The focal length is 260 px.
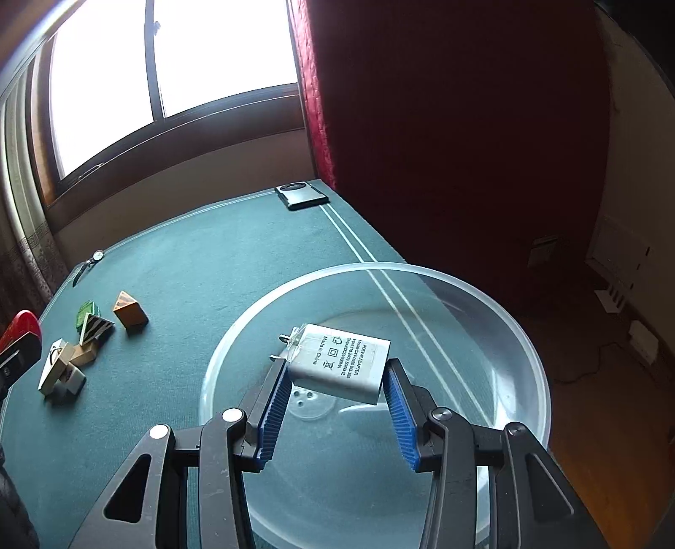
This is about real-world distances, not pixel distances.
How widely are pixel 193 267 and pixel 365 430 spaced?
310mm

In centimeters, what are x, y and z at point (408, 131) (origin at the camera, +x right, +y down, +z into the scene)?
(15.3, -36.3, 47.5)

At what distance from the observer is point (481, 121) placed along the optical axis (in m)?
0.492

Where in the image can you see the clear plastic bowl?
(523,338)

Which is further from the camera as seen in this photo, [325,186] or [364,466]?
[325,186]

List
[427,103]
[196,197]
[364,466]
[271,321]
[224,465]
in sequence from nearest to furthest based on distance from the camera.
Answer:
[224,465]
[364,466]
[271,321]
[427,103]
[196,197]

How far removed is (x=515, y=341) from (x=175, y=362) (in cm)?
28.6

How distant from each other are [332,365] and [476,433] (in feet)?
0.218

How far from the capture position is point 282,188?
532mm

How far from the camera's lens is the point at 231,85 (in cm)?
58.9

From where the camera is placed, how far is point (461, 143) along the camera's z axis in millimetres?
518

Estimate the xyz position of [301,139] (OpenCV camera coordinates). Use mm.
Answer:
(-113, -464, 663)

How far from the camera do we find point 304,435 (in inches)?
5.99

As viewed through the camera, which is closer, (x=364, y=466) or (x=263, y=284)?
(x=364, y=466)

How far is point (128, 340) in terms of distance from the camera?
0.225 m

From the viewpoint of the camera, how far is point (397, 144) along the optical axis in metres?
0.487

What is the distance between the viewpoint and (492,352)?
17.9 cm

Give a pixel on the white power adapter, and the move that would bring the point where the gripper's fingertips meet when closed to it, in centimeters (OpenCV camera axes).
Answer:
(339, 364), offset (-0.1, -0.7, -1.7)

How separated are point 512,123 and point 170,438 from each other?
914 mm
